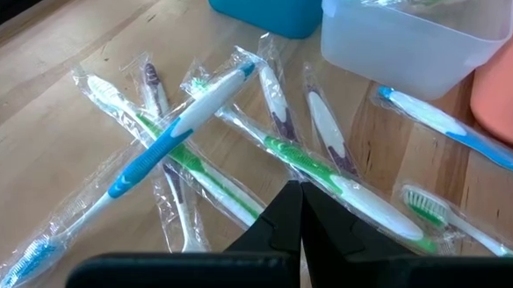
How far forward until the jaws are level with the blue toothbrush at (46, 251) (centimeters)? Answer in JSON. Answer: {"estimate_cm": 2.2}
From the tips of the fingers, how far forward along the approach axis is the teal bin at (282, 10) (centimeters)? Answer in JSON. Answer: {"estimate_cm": 16.6}
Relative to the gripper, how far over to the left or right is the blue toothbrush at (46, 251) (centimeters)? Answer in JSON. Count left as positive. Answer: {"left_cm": 12.8}
